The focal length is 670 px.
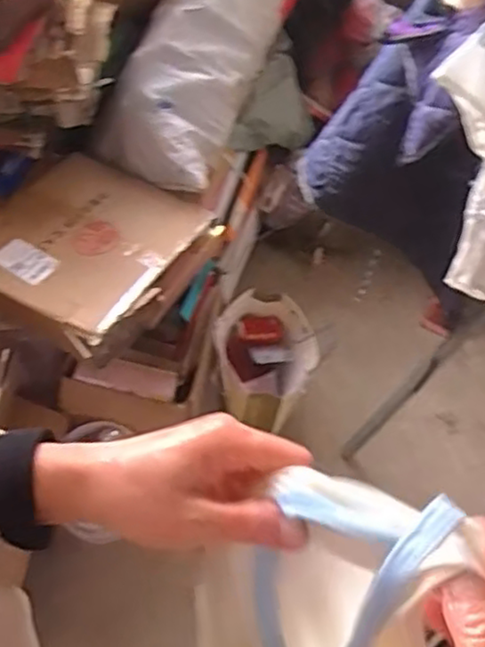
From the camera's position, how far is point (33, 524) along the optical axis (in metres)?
0.42

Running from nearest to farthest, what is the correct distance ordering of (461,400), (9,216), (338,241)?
(9,216), (461,400), (338,241)

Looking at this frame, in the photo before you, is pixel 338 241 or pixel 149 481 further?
pixel 338 241

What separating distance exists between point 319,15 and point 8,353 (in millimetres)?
1407

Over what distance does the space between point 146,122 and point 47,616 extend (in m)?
1.07

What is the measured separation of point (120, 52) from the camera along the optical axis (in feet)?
4.79

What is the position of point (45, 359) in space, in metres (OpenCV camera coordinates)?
(-0.393, 0.063, 1.352)

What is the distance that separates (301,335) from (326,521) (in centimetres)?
127.6

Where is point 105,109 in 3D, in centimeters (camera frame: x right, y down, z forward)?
(-31.3, -49.1, 145.8)

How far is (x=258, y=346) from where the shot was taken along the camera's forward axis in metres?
1.73

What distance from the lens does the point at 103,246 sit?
1397 millimetres

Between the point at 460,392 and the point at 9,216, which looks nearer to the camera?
the point at 9,216

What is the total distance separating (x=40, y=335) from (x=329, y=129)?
70.6 cm

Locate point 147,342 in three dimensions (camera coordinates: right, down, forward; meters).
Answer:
(-0.211, 0.031, 1.492)

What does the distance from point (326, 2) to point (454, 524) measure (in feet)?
6.30

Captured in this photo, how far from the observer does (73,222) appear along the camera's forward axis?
56.03 inches

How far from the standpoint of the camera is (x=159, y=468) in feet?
1.28

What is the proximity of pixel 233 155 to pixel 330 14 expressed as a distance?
2.032ft

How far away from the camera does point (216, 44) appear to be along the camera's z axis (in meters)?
1.50

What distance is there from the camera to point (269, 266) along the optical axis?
198.7 cm

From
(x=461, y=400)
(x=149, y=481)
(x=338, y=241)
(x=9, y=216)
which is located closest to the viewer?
(x=149, y=481)

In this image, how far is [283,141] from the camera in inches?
71.45
